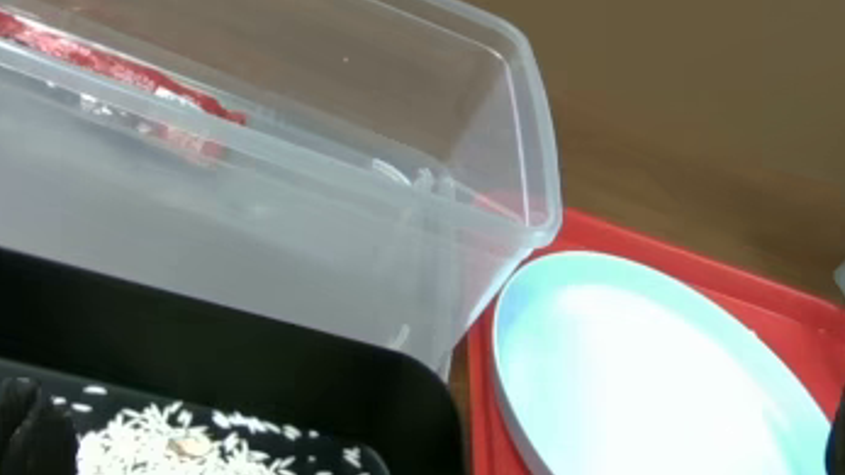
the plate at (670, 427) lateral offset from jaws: right by 10 centimeters
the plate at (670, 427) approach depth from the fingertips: 20 centimeters
